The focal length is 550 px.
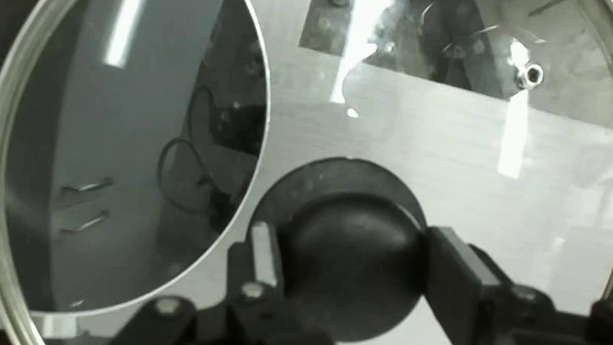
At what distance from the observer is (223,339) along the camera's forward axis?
0.12 m

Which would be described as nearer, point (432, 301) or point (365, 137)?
point (432, 301)

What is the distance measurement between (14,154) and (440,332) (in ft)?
1.11

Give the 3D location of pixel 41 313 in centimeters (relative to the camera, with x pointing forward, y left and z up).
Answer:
(21.1, 10.6, -5.7)

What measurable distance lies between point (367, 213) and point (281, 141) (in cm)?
25.6

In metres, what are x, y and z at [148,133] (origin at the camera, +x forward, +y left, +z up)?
(0.230, 0.067, 0.017)

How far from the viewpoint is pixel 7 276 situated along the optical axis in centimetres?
20.2

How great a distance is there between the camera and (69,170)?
21.9cm

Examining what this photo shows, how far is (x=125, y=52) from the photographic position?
0.709 feet

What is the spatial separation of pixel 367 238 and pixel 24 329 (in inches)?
5.59

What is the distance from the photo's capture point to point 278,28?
405 millimetres

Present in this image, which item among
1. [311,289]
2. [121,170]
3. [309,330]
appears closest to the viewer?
[309,330]

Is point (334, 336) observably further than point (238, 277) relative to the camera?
Yes

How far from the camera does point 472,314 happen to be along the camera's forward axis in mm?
139

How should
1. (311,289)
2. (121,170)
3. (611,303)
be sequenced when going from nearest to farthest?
(611,303) < (311,289) < (121,170)

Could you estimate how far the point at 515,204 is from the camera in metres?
0.42

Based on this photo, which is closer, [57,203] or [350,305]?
[350,305]

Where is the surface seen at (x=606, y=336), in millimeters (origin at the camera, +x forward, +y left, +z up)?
(122, -63, -35)

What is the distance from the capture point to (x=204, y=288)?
421 mm

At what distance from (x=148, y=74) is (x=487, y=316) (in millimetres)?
157

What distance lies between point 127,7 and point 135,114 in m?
0.04

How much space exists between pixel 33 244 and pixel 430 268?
15.2cm

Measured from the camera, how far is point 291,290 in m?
0.16
